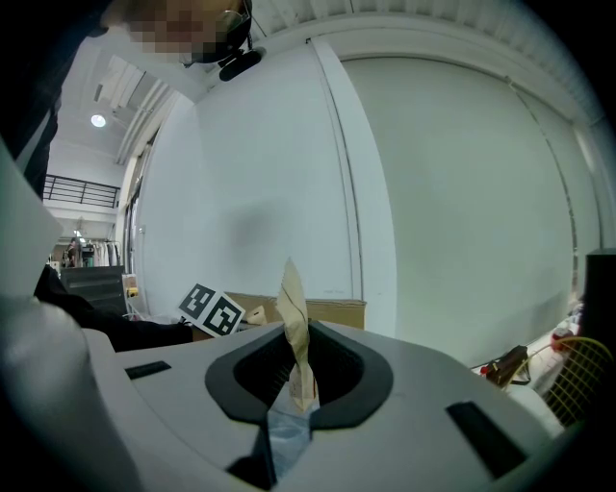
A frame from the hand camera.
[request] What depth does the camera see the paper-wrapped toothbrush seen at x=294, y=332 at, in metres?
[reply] 0.089m.
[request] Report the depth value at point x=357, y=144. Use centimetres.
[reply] About 40.1cm.
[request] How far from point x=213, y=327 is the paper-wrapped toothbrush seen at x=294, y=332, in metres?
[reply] It's about 0.169m.
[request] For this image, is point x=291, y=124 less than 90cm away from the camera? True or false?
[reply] True
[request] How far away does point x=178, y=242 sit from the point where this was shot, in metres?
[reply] It's roughly 0.742m from the lens.
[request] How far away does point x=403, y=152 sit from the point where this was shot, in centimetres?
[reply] Close to 47.7cm.
